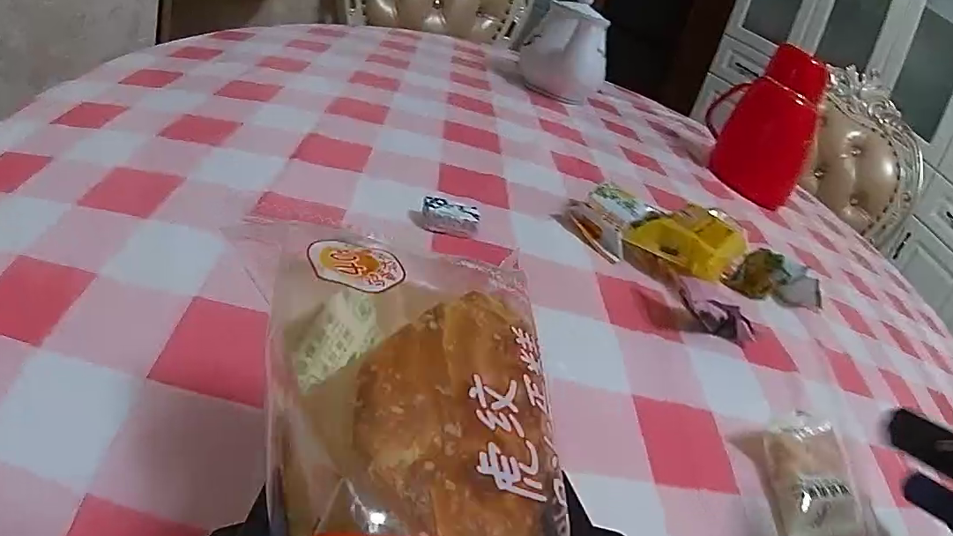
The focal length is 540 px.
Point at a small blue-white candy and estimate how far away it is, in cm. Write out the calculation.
Pixel: (452, 214)
Endpoints: (419, 209), (480, 223)
Apparent span = √((480 − 419)² + (223 − 209)²) = 63 px
Actual span ≈ 4.1 cm
Depth = focal length × actual span / apparent span = 540 × 4.1 / 63 = 35.1 cm
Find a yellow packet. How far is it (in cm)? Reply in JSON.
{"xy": [686, 247], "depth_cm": 35.9}
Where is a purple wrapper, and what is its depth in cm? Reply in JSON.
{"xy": [717, 317], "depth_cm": 33.0}
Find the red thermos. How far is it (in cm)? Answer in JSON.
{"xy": [770, 123], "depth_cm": 60.4}
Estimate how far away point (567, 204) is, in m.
0.442
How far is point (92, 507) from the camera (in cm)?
15.9
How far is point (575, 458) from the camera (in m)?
0.230
